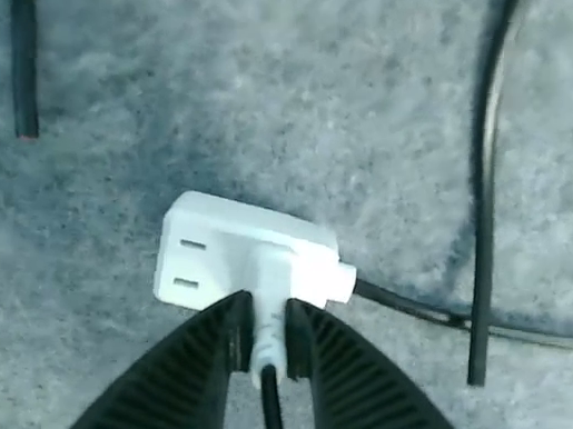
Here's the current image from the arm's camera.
The spot at pixel 507,101 is how far from the white socket located at 214,242?
9.5 centimetres
Estimate the real-world distance between the spot at pixel 152,231 and the spot at pixel 145,328.
3.9 centimetres
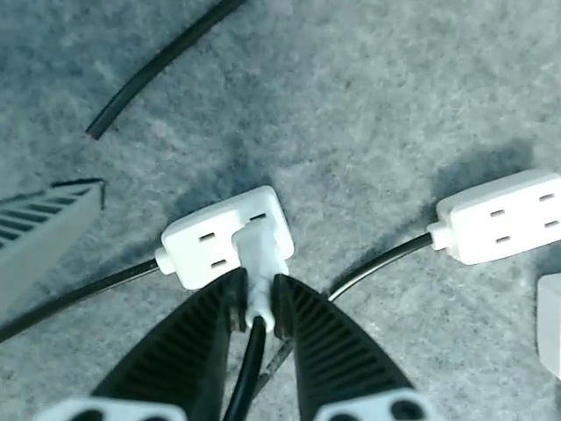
The white two-prong plug located at 259,256 is how far from the spot at pixel 19,381?
14.1 centimetres
Estimate the real-world distance between the spot at pixel 255,69 and the spot at pixel 477,223.
11.1 centimetres
